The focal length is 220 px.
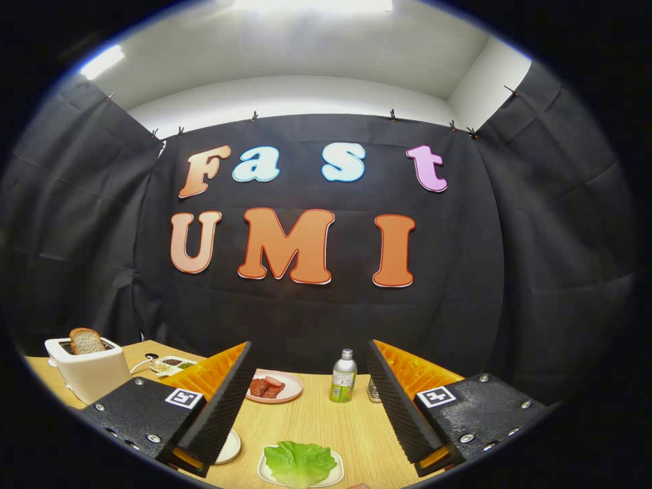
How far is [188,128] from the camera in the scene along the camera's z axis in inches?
45.51

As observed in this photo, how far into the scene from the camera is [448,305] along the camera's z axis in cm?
76.9

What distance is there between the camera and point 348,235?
2.751 ft

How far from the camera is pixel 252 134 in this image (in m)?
1.050

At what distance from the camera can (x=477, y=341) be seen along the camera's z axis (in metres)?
0.694

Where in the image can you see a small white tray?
(336,471)

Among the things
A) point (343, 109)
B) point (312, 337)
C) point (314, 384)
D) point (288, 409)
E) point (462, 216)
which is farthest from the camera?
point (343, 109)

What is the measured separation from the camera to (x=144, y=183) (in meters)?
0.963

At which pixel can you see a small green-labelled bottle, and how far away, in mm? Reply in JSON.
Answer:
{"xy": [343, 376], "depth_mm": 452}

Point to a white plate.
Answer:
[231,448]

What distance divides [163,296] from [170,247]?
28.8 cm

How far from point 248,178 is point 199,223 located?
327mm

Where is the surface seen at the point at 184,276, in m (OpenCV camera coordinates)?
(-0.641, 0.159, 0.858)

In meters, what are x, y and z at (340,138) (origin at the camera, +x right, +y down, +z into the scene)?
(0.077, -0.595, 0.982)

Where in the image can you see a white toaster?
(89, 370)

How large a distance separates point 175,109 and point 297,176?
1.585 m

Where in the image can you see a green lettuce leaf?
(299, 461)

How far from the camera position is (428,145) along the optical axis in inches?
37.60

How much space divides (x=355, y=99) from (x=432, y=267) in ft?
4.036

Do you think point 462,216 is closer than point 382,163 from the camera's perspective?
Yes

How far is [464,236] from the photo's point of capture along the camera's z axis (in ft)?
2.686

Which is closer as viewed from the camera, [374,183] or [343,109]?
[374,183]
